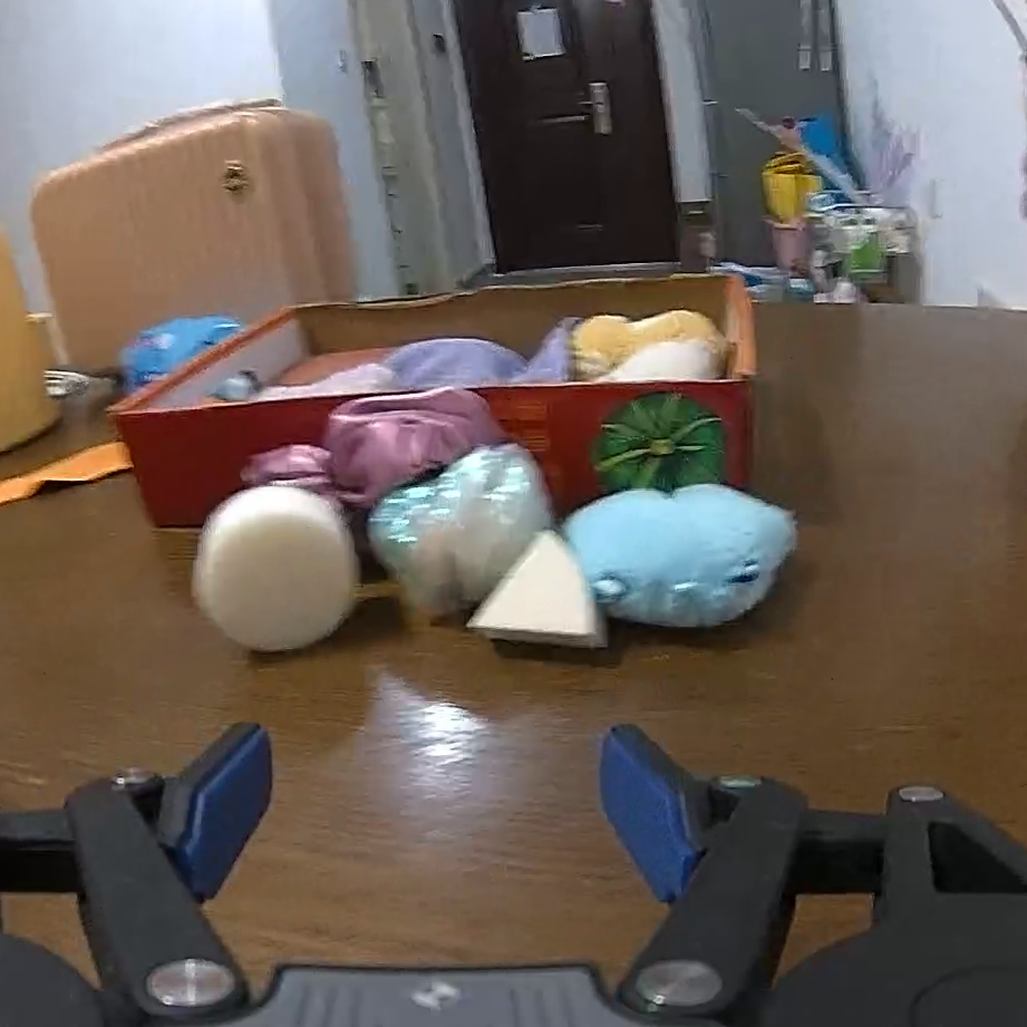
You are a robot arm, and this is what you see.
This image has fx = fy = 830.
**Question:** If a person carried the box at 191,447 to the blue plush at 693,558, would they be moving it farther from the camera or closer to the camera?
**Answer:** Closer

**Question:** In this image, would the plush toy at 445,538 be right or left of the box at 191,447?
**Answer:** Right

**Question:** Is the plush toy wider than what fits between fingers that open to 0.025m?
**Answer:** Yep

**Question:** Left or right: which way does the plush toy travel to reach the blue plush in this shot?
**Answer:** Right

